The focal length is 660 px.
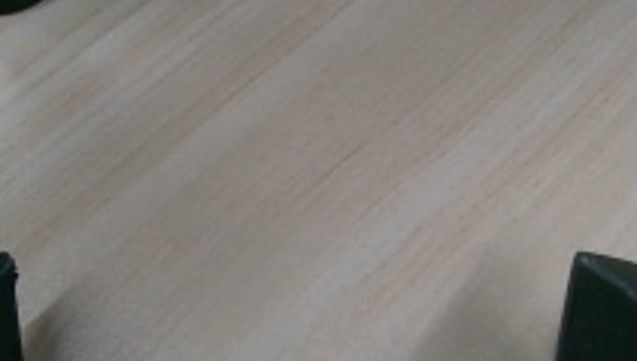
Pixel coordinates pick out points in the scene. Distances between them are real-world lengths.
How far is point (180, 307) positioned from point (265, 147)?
0.04 meters

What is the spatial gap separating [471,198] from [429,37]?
40 millimetres

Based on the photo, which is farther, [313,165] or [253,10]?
[253,10]

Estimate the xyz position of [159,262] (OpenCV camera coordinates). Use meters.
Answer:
(-0.027, 0.014, 0.108)

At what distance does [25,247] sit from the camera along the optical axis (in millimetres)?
106

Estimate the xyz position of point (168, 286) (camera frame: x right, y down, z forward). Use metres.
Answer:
(-0.025, 0.018, 0.106)

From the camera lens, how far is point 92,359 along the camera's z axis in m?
0.10

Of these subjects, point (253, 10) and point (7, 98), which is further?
point (253, 10)

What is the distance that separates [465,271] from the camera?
0.12m

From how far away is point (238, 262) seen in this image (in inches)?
4.34

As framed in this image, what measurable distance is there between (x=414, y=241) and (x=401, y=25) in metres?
0.05

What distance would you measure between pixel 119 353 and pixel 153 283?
1.3 cm

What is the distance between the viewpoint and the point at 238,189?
118 mm

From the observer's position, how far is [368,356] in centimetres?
10.4

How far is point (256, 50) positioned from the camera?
0.452ft

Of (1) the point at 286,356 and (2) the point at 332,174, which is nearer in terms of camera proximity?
(1) the point at 286,356

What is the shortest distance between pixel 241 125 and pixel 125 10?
0.128 feet

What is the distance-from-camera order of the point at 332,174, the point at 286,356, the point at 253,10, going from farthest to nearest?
the point at 253,10 > the point at 332,174 > the point at 286,356

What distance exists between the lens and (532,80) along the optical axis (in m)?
0.14

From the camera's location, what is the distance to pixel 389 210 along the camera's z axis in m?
0.12

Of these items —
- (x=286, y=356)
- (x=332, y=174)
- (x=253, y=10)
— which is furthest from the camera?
(x=253, y=10)

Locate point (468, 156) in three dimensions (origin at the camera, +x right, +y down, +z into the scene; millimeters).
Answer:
(27, -4, 129)

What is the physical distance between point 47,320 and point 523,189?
87mm
